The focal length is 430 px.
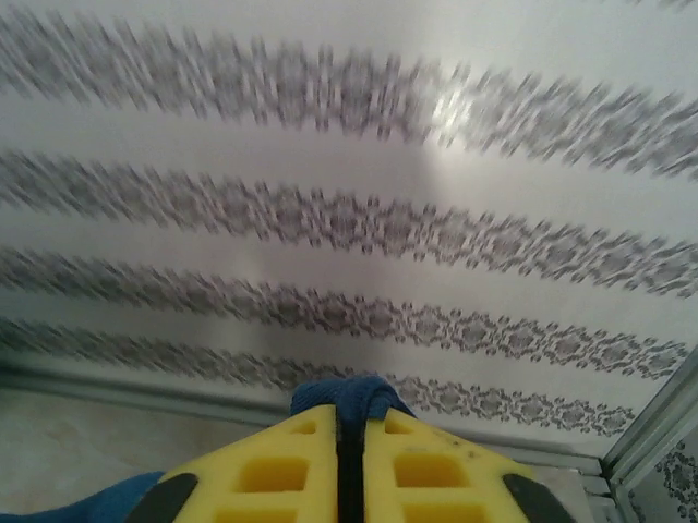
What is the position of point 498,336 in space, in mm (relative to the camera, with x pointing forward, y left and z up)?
(539, -188, -88)

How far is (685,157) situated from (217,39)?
43.5 centimetres

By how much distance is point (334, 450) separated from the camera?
2.78 inches

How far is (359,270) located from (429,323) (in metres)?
0.12

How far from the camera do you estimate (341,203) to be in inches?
17.89

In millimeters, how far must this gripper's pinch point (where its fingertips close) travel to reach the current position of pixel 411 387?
545

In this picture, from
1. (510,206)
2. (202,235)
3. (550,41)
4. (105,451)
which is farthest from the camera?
(105,451)

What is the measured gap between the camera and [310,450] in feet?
0.23

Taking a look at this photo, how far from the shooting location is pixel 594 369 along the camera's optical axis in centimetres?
55.6

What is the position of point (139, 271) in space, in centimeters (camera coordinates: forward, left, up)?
(53.8, 26.5, -0.7)

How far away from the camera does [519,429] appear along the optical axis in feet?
2.11

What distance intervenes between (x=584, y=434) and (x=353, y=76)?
0.60m

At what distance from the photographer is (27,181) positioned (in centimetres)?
47.6

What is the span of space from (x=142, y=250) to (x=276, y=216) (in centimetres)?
18.1

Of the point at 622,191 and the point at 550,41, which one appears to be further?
the point at 622,191

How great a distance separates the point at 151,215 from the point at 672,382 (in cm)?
67.7

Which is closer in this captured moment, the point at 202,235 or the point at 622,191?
the point at 622,191

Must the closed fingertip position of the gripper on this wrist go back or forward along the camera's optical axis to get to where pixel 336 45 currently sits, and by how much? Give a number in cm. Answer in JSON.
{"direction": "forward", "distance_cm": 27.3}

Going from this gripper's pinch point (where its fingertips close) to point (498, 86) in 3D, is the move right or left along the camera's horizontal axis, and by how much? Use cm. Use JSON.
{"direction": "right", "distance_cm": 13.0}

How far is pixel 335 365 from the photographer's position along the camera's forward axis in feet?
1.97

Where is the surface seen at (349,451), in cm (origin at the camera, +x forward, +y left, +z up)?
(8.3, 0.0, -3.6)

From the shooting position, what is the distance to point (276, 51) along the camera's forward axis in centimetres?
37.4

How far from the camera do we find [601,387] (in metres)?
0.57

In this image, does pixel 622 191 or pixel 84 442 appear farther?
pixel 84 442

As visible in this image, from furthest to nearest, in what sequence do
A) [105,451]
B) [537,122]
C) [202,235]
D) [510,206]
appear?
1. [105,451]
2. [202,235]
3. [510,206]
4. [537,122]

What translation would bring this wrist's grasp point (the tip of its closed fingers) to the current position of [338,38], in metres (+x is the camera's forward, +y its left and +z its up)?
(0.270, 0.010, 0.229)

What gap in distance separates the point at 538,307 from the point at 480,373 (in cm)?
13.0
